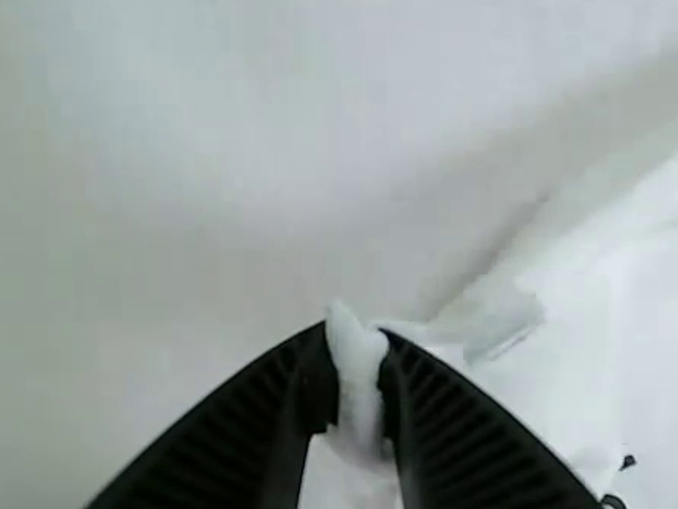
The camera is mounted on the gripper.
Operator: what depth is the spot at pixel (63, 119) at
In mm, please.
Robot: approx. 176 millimetres
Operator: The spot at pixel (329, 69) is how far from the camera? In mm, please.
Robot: approx. 162 millimetres
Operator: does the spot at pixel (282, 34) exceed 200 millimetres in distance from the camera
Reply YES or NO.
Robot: NO
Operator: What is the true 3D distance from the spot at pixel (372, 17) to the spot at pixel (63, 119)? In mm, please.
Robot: approx. 81 millimetres
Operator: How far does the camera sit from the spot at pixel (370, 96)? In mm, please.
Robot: approx. 160 millimetres
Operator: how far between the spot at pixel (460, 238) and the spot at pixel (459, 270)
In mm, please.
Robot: approx. 8 millimetres
